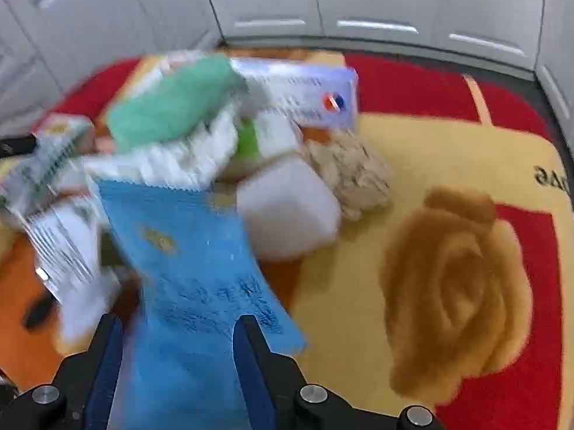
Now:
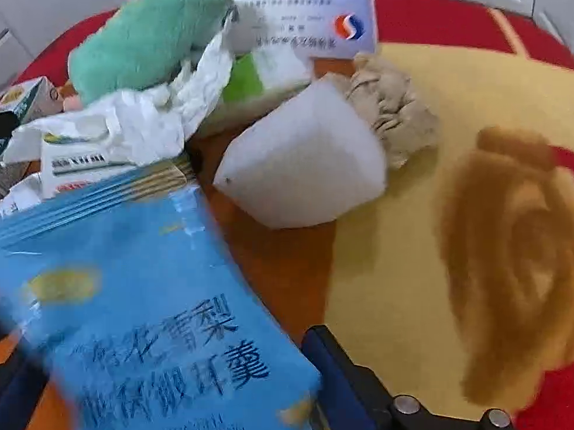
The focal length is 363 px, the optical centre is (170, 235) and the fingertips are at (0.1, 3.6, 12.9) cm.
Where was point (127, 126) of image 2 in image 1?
[157, 176]
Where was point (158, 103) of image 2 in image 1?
[180, 160]
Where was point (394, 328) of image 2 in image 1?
[337, 337]
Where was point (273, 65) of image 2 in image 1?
[269, 133]
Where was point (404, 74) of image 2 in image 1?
[366, 149]
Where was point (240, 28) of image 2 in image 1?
[248, 100]
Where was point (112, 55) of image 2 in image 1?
[147, 118]
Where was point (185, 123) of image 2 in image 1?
[200, 178]
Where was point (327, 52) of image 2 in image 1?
[315, 122]
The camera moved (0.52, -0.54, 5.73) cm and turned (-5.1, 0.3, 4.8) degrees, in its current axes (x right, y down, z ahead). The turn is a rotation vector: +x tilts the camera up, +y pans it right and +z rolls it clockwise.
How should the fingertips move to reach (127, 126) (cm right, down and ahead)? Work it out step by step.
Match in image 1: (157, 176)
Lens distortion: too large to triangulate
Depth ≈ 15.5 cm
Right of the camera ≈ -1.9 cm
Down from the camera ≈ -4.9 cm
Offset = (right, down, depth) - fingertips = (-1.9, -4.9, 15.5) - (0.1, 3.6, 12.9) = (-2.0, -8.5, 2.6) cm
Between the fingers? no
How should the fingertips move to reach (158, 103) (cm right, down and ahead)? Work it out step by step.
Match in image 1: (180, 160)
Lens distortion: too large to triangulate
Depth ≈ 16.6 cm
Right of the camera ≈ -0.6 cm
Down from the camera ≈ -6.4 cm
Offset = (right, down, depth) - fingertips = (-0.6, -6.4, 16.6) - (0.1, 3.6, 12.9) = (-0.7, -10.0, 3.7) cm
Between the fingers? no
